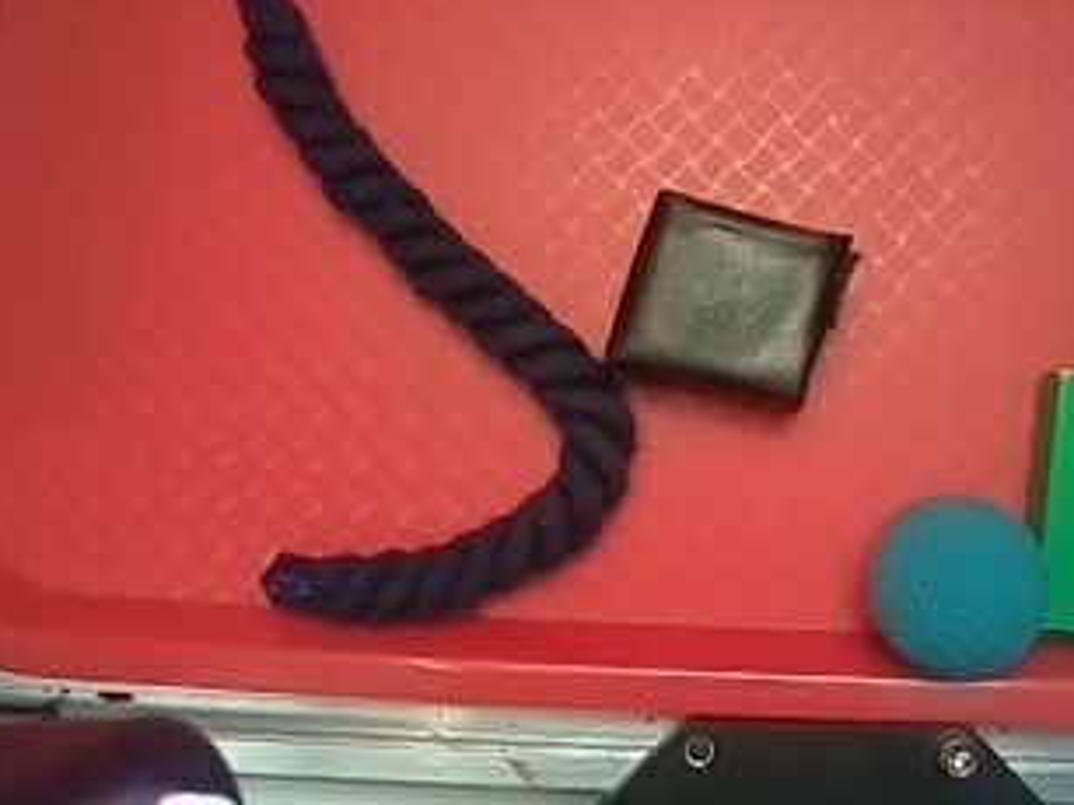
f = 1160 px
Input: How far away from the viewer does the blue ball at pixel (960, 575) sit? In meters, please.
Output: 0.249 m.
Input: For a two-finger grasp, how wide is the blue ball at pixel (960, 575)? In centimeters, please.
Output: roughly 3.9 cm
